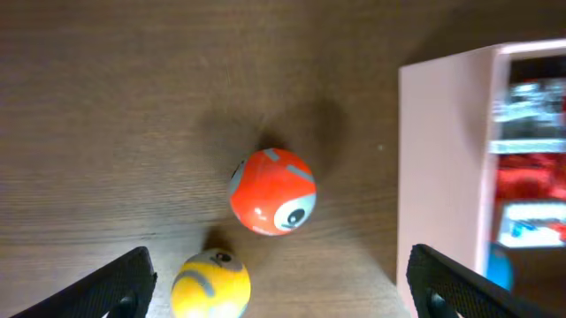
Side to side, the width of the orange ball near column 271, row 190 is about 5.6 centimetres.
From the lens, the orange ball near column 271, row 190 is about 17.5 centimetres away.
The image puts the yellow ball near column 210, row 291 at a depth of 19.7 centimetres.
